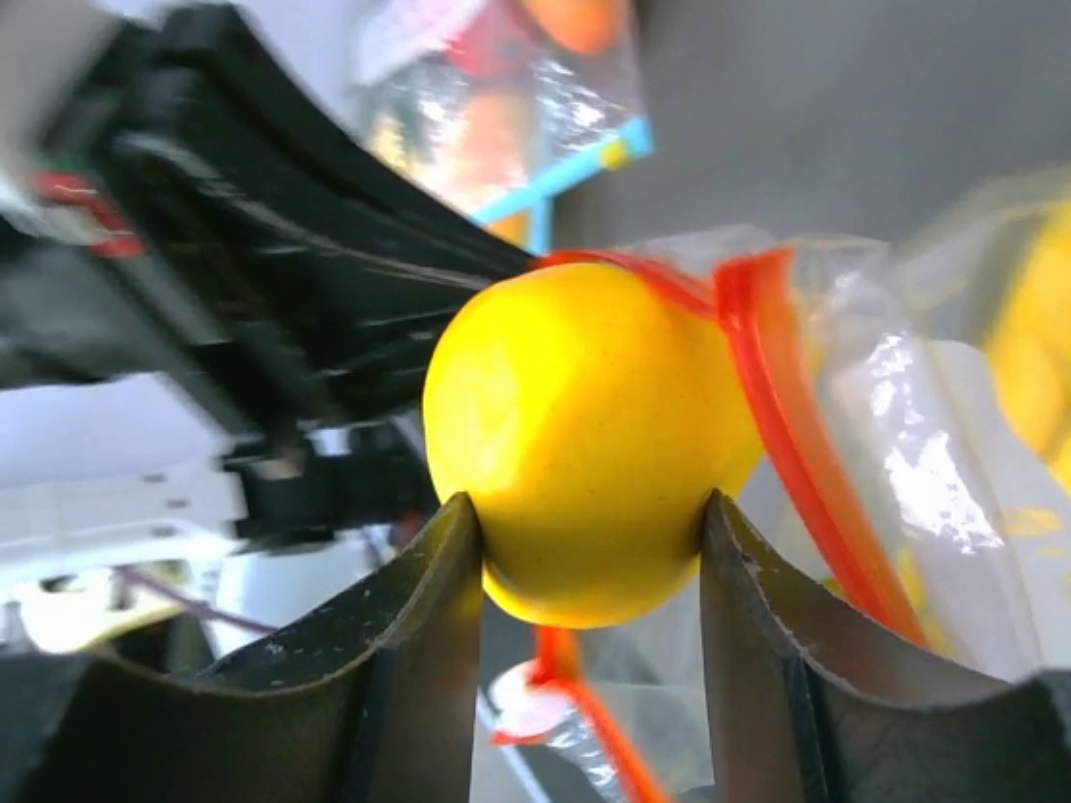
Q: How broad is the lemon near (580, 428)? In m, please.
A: 0.062 m
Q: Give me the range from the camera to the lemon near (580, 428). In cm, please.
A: 13.0 cm
